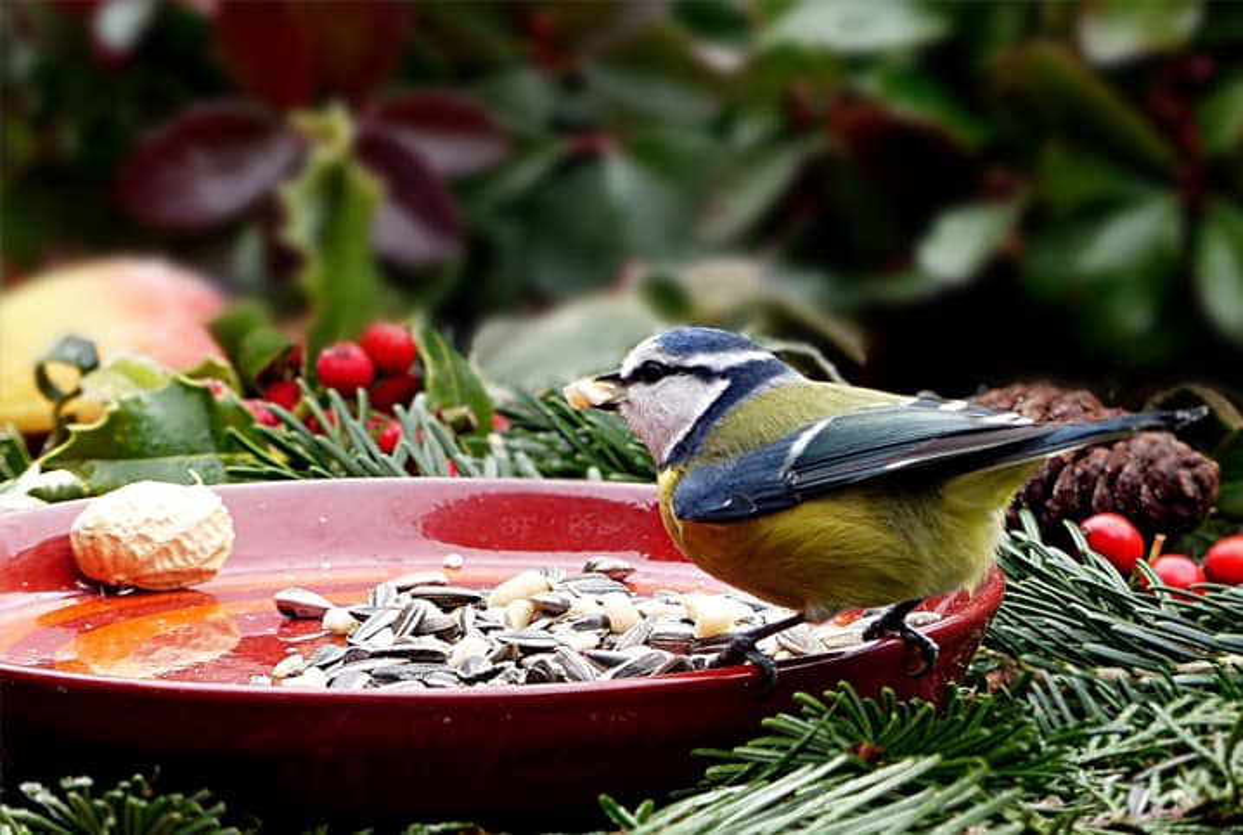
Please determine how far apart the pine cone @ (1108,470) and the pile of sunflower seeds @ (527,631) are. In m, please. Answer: 0.142 m
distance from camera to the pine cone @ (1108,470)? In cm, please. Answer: 59.0 cm
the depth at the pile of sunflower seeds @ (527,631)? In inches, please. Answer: 20.2 in
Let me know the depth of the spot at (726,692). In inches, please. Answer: 18.1 in
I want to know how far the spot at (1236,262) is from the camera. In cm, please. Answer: 80.9 cm
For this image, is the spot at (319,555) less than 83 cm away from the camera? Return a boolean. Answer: true
